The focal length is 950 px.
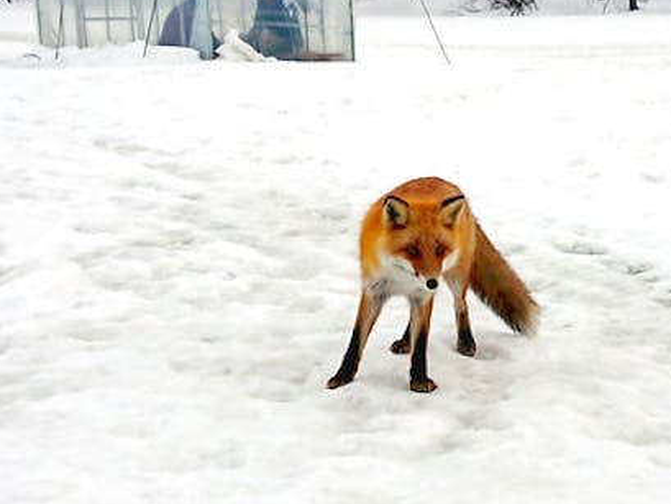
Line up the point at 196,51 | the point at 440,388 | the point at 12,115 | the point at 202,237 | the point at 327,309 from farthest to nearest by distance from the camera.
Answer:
the point at 196,51
the point at 12,115
the point at 202,237
the point at 327,309
the point at 440,388

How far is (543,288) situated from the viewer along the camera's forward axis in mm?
5652

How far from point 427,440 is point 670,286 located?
8.43 ft

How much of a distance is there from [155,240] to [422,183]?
289 centimetres

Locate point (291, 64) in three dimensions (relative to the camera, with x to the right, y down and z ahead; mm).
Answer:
(-799, -3387, 17188)

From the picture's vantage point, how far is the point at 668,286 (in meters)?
5.56

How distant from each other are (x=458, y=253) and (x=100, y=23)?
60.4 ft

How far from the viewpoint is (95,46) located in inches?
808

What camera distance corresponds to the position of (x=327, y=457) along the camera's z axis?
350 centimetres

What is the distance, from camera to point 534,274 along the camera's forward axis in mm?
5908

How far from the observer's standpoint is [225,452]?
3552 millimetres

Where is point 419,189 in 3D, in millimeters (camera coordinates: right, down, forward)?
(364, -271, 4117)

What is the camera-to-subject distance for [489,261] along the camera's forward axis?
15.5 feet

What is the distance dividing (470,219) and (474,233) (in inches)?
6.5

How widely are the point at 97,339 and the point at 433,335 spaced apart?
1694mm

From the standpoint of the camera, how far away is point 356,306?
17.6ft

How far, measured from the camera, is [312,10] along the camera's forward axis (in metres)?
20.0

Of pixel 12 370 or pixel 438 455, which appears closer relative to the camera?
pixel 438 455

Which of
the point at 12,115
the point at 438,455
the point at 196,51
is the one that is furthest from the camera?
the point at 196,51

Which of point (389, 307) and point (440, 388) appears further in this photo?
point (389, 307)

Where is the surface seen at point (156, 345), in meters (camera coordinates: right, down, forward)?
(-0.87, 0.45, 4.71)

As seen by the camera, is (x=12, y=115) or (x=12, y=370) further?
(x=12, y=115)

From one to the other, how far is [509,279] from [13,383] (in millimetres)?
2363
